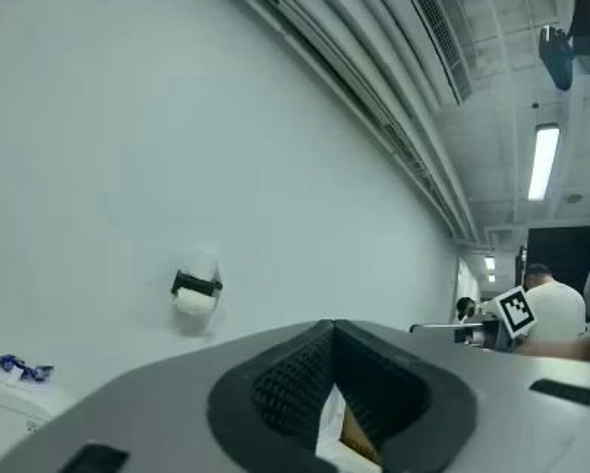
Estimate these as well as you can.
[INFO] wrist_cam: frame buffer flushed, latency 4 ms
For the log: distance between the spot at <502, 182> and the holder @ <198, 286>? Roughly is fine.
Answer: About 3.3 m, straight-line.
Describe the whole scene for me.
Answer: This is an indoor room with a large pale wall and pipes running along the top of it. A white roll hangs in a black holder on the wall, and people can be seen in the background on the right near a square black-and-white marker. A grey gripper body with dark textured fingers fills the bottom of the view.
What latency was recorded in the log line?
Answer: 4 ms
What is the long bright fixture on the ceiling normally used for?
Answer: Lighting the room
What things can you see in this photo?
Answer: A pale wall with a white roll in a black holder, small blue items on a white surface, ceiling pipes and lights, people, a black-and-white square marker, and the dark fingers of a gripper.
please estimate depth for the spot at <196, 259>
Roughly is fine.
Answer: The spot at <196, 259> sits about 0.8 m away.
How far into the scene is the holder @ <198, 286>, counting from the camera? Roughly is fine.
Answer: Depth: 0.8 m.
